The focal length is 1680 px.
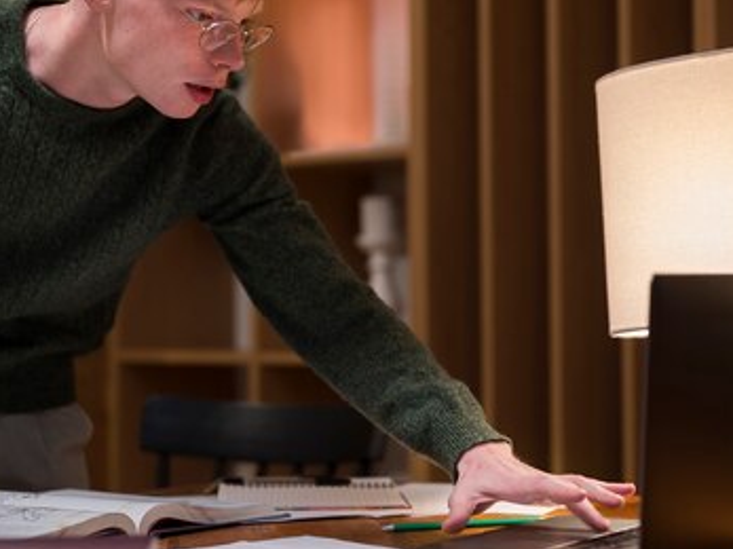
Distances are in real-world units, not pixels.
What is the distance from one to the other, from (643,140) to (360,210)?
84.8 inches

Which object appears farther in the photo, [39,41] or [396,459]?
[396,459]

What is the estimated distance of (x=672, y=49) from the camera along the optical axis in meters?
3.20

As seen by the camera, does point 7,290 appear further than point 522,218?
No

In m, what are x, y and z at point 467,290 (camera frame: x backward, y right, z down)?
(-3.42, 0.21, 0.03)

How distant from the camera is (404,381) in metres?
1.87

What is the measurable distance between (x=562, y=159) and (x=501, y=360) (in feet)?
1.35

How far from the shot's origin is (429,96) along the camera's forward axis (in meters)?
3.32

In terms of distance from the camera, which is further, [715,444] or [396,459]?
[396,459]

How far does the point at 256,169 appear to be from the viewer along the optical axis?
2026 mm

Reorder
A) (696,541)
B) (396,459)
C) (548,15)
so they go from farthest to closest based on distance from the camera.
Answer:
(396,459)
(548,15)
(696,541)

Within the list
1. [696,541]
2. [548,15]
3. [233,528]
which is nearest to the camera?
[696,541]

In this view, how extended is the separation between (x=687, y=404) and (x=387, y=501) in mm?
612

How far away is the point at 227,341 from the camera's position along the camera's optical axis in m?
4.09

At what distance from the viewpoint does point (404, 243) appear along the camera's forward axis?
3.74 metres

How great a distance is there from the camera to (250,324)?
3.91 m

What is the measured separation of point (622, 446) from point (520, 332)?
0.30m

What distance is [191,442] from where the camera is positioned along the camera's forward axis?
272 centimetres

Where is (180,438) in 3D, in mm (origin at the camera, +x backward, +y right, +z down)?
(-2733, -300, 264)

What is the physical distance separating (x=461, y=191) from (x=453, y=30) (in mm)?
324

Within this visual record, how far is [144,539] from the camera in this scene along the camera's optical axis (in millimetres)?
1140

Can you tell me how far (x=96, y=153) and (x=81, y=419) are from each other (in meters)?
0.41

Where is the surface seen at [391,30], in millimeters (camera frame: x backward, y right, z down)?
(-3876, 59, -564)
